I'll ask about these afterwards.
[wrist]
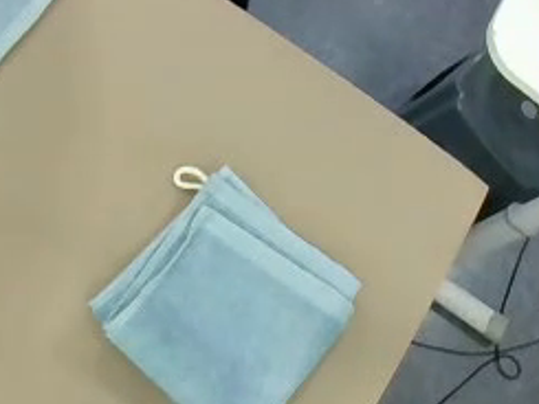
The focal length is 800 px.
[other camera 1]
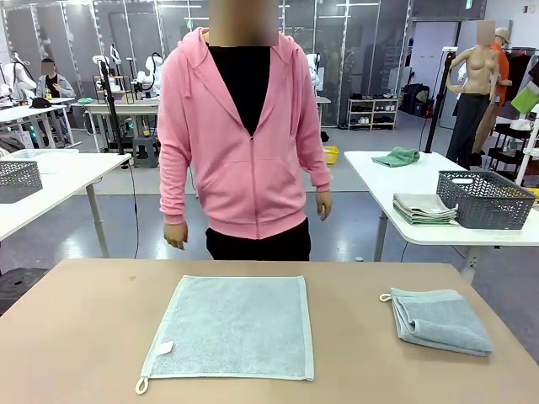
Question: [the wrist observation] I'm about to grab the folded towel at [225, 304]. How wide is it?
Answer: Maybe 17.2 cm.

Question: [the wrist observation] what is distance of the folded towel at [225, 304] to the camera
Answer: I'd say 66.3 cm.

